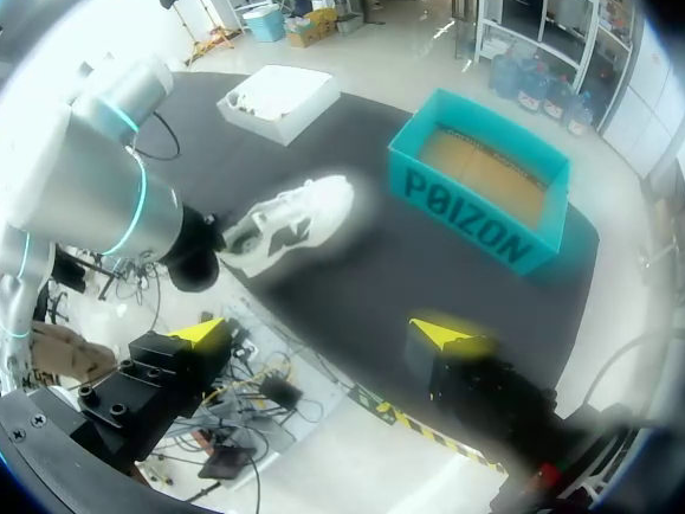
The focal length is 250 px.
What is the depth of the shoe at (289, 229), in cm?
48.1
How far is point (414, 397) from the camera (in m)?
0.402
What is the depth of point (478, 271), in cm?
47.0
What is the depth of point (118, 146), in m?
0.148
